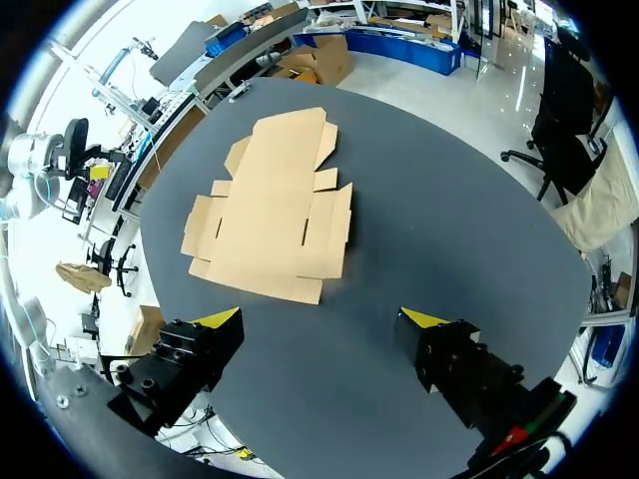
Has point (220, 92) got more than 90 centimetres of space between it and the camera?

yep

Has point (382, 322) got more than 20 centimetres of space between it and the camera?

yep

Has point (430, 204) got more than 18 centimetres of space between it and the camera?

yep

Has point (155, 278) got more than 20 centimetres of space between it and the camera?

yep

